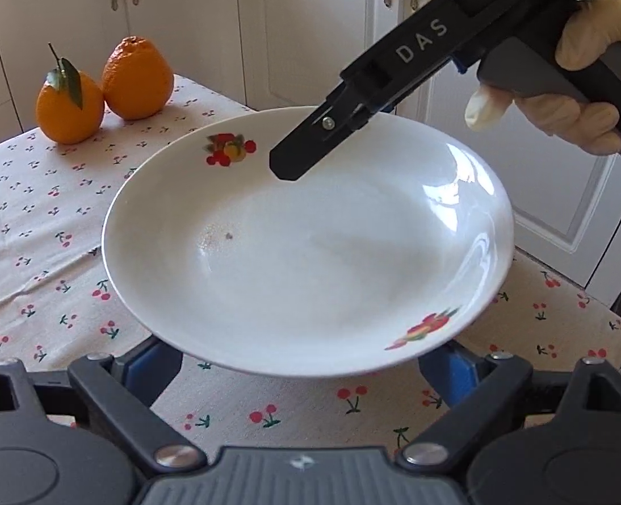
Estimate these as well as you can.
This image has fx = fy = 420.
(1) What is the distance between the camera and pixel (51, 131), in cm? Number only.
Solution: 36.5
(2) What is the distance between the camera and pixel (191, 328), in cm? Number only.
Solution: 13.9
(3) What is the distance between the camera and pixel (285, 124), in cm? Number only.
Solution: 22.5
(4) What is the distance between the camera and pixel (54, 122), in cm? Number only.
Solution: 35.8
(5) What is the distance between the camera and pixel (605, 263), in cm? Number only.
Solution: 73.2
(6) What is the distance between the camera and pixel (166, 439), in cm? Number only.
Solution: 6.4
